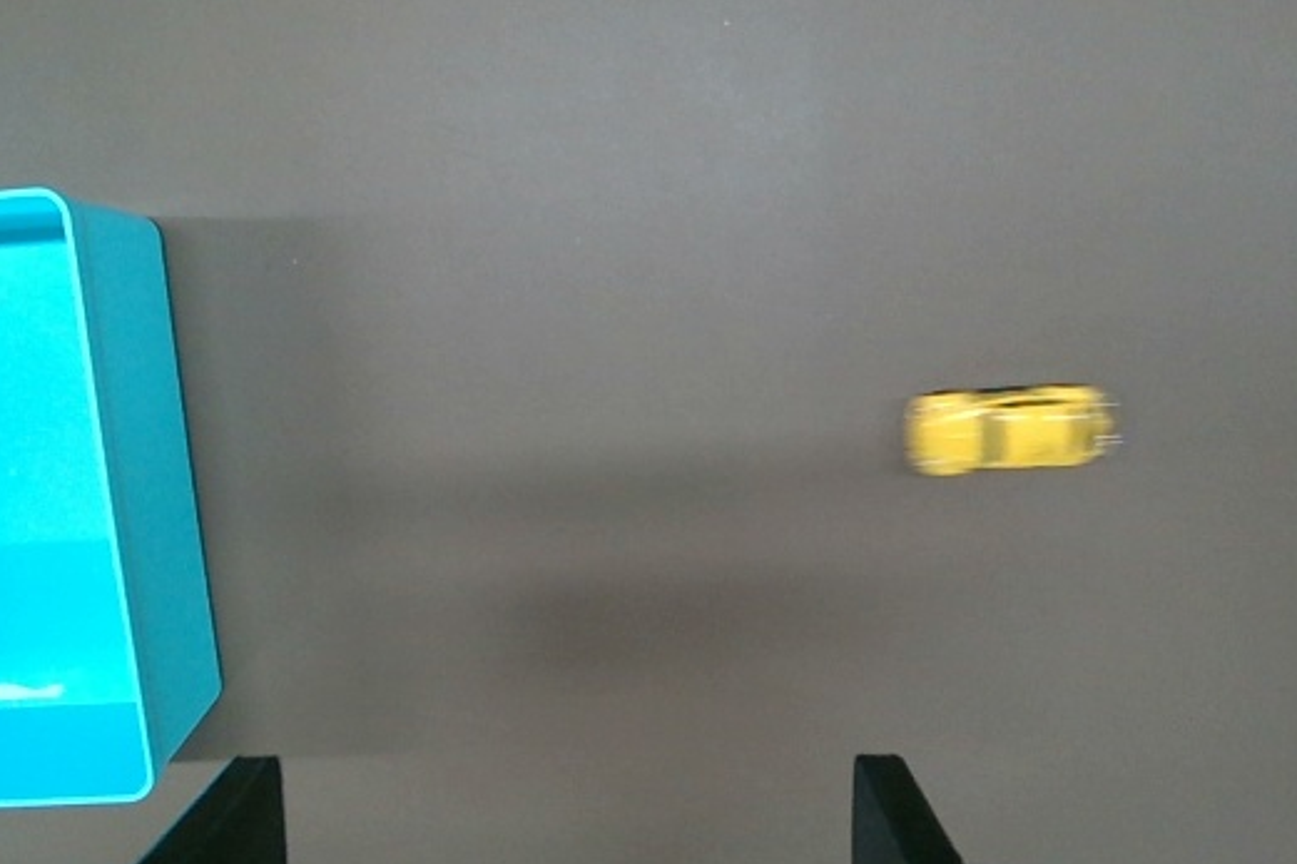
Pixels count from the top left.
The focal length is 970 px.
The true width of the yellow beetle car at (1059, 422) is 44 millimeters.
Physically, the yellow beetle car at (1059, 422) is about 119 millimeters in length.
